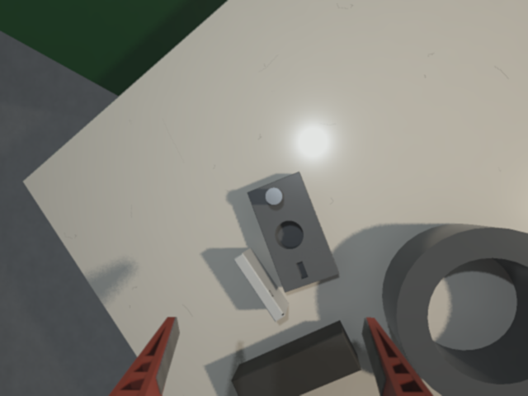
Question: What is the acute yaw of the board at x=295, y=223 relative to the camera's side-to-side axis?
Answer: Approximately 69 deg.

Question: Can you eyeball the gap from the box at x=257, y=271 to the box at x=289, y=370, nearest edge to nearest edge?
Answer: Approximately 2.7 cm.

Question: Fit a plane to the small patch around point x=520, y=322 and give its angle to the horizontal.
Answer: Approximately 90 deg.

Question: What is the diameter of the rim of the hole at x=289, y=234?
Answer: Approximately 2.2 cm.

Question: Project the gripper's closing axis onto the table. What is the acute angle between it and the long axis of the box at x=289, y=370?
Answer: Approximately 27 deg.

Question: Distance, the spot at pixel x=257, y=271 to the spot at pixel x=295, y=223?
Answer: Approximately 5.0 cm.

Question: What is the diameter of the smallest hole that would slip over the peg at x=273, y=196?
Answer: Approximately 1.2 cm.

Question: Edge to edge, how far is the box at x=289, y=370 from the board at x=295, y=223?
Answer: Approximately 3.8 cm.

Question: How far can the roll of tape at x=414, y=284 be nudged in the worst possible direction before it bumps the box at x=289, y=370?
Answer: Approximately 3.2 cm.

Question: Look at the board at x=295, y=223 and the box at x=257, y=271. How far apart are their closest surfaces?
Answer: Approximately 0.6 cm.

